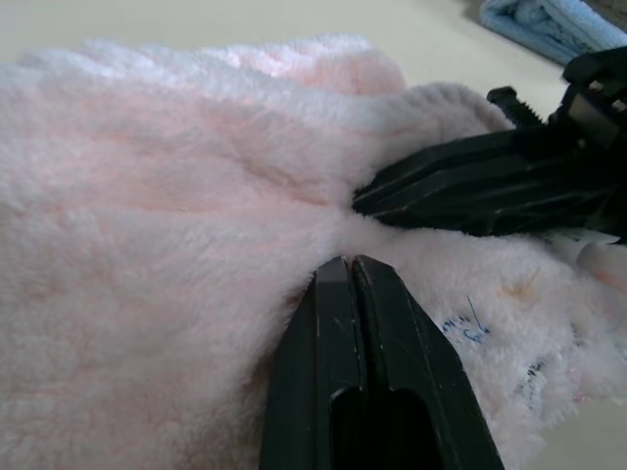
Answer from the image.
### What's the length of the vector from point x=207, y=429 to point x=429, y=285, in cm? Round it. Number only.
6

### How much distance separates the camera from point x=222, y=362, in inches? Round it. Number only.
3

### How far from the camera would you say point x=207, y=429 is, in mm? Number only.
69

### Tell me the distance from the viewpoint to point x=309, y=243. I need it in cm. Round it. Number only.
10

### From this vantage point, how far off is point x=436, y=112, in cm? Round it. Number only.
13

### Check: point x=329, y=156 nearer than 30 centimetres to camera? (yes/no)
Yes

